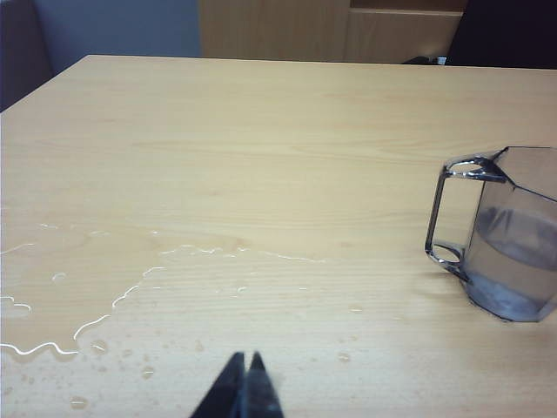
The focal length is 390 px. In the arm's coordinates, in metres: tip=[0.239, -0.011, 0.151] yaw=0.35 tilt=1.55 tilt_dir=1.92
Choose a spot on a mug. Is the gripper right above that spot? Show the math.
Mug: at (506, 269)
Spot straight below the gripper: below the image
Error right in the image ≈ 0.153 m
Error up in the image ≈ 0.143 m
Image right, in the arm's axes = (cos(yaw), sin(yaw)) = (cos(0.35), sin(0.35)) = (0.939, 0.343)
Image up, in the arm's axes = (-sin(yaw), cos(yaw)) = (-0.343, 0.939)
Move = error right × image right + error up × image up = 0.153 × (0.939, 0.343) + 0.143 × (-0.343, 0.939) = (0.095, 0.187) m
New position = tip + move = (0.239, -0.011) + (0.095, 0.187) = (0.334, 0.176) m
Length of the move = √(0.095² + 0.187²) = 0.210 m
Lined up (within 0.02 m)? 0.210 ≥ 0.02, so no
